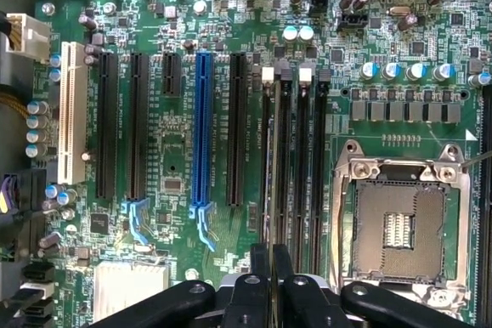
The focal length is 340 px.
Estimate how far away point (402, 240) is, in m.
0.19
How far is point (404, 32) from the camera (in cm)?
19.4
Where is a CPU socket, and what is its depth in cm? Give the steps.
Pixel: (399, 226)
Opposite edges: (331, 226), (469, 230)
Apparent size = sqrt((469 - 331)^2 + (230 - 226)^2) = 138 px
Physical size ≈ 7.8 cm
Distance = focal length * physical size / apparent size = 340 * 7.8 / 138 = 19.2 cm
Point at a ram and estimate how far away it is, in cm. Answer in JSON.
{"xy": [275, 175], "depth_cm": 19.8}
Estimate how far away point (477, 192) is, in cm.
18.9
